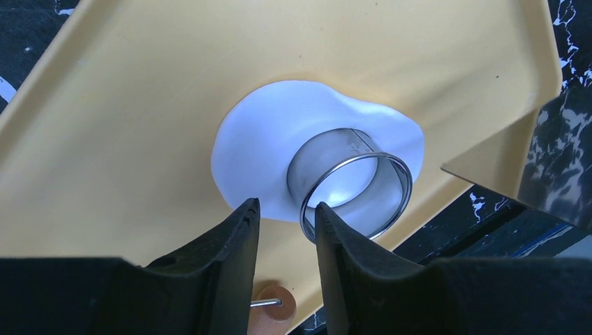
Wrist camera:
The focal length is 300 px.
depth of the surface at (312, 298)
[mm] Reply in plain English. I'd say 240 mm.
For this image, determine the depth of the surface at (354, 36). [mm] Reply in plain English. Roughly 138 mm.
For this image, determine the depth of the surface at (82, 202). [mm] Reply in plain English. Somewhere near 145 mm.
